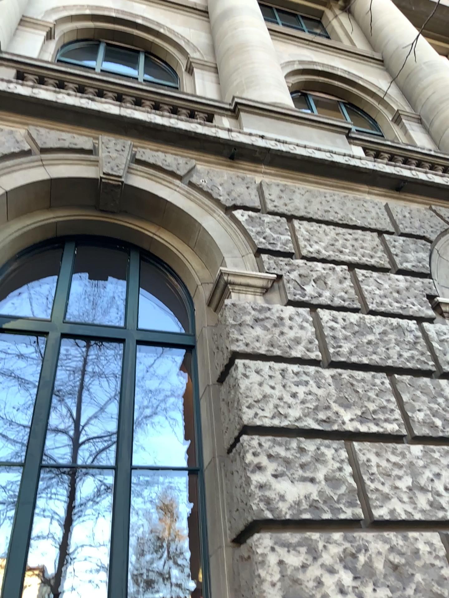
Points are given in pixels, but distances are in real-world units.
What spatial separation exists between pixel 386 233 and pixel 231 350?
2.16 metres

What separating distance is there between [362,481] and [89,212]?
2.84 m

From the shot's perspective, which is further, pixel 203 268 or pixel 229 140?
pixel 229 140

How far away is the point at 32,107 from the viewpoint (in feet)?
13.8

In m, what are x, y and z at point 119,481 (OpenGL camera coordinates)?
(-0.63, -1.13, -3.00)

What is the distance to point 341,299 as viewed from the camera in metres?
3.79

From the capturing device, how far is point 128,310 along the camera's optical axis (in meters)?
3.93

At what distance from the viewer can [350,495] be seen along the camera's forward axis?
2.72 meters

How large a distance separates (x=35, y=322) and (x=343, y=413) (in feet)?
7.40

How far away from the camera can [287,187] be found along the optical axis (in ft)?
15.2

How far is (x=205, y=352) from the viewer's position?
12.1 ft

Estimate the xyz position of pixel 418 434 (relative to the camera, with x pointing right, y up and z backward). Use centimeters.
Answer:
(122, -89, -312)

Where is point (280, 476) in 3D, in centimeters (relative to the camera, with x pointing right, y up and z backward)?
(30, -97, -264)

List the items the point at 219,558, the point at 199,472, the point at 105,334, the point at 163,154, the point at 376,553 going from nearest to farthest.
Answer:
the point at 376,553 < the point at 219,558 < the point at 199,472 < the point at 105,334 < the point at 163,154

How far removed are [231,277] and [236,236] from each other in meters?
0.55

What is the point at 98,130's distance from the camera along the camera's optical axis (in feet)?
14.3

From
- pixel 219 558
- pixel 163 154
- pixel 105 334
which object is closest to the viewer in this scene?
pixel 219 558

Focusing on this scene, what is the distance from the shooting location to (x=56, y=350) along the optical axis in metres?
3.46

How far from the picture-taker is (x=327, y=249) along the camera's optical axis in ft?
13.6

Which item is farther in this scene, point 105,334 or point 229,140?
point 229,140

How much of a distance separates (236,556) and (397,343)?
184 centimetres

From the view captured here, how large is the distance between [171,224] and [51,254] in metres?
1.06

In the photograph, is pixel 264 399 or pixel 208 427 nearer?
pixel 264 399
